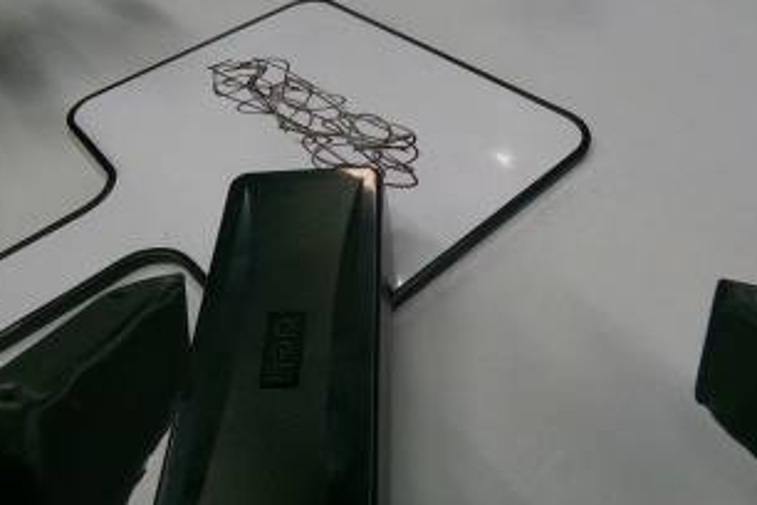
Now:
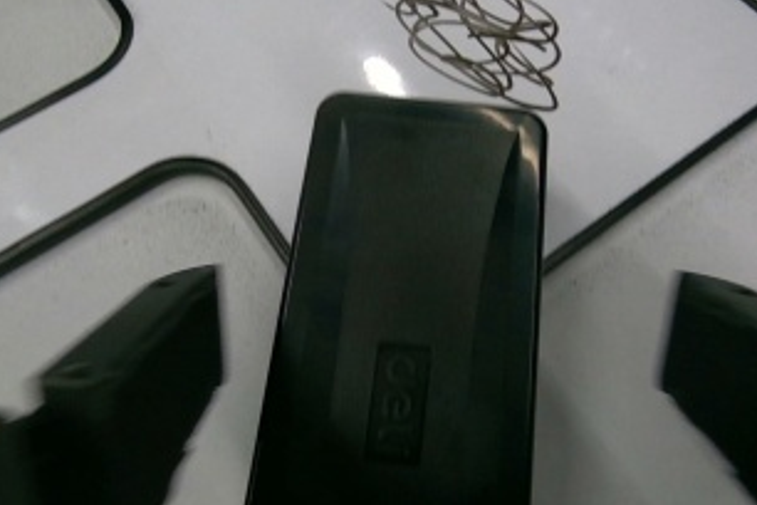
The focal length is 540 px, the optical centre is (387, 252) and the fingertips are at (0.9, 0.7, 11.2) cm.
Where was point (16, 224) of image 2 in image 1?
[18, 309]
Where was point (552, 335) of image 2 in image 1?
[426, 331]
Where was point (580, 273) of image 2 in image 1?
[445, 287]
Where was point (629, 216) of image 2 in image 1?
[479, 245]
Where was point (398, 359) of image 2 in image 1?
[283, 321]
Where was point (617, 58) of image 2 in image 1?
[458, 148]
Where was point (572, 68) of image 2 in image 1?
[427, 159]
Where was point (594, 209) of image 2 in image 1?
[448, 241]
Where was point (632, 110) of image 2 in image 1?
[471, 178]
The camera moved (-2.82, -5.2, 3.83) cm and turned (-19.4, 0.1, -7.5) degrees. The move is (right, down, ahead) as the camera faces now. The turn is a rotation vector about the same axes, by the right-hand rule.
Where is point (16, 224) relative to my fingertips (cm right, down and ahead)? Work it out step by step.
Match in image 1: (18, 309)
Lens distortion: small
Corrected for the turn = (18, 309) rotated by (19.4, -0.1, 7.5) degrees = (10, 72)
Disparity in y = 72 - 224 = -152 px
Pixels from centre = 72 - 252 = -180 px
Depth = (focal length × move down - pixels from centre × move ahead) / disparity = (540 × (-5.2) - (-180) × 3.83) / (-152) = (-2808 - (-689.4)) / (-152) = -2118.6 / (-152) = 13.9 cm
Right of the camera ≈ -9.7 cm
Down from the camera ≈ -0.7 cm
From the fingertips = (right, down, depth) - fingertips = (-9.7, -0.7, 13.9) - (0.9, 0.7, 11.2) = (-10.6, -1.4, 2.7) cm
If I closed now, would that point be between the fingertips? no
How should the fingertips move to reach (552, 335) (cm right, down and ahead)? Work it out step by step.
Match in image 1: (426, 331)
Lens distortion: small
Corrected for the turn = (426, 331) rotated by (19.4, -0.1, 7.5) degrees = (427, 151)
Disparity in y = 151 - 335 = -184 px
Pixels from centre = 151 - 252 = -101 px
Depth = (focal length × move down - pixels from centre × move ahead) / disparity = (540 × (-5.2) - (-101) × 3.83) / (-184) = (-2808 - (-386.83)) / (-184) = -2421.17 / (-184) = 13.2 cm
Right of the camera = (x - centre x) × depth / focal length = (552 - 387) × 13.2 / 540 = 4.0 cm
Down from the camera = (y - centre y) × depth / focal length = (335 - 252) × 13.2 / 540 = 2.0 cm
From the fingertips = (right, down, depth) - fingertips = (4.0, 2.0, 13.2) - (0.9, 0.7, 11.2) = (3.1, 1.3, 2.0) cm
If I closed now, would that point be between the fingertips? no
